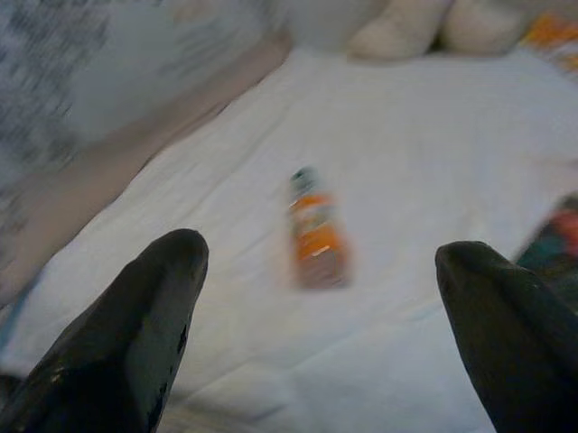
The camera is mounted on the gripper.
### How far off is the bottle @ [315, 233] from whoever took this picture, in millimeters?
376 millimeters

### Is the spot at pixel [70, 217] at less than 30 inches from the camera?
Yes

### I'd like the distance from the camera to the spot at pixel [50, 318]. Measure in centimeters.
38.9 centimeters

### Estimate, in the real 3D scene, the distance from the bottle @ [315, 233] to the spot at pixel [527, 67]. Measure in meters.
0.867 meters

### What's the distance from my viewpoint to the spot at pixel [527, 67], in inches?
35.9 inches

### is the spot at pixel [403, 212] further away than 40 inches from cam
No

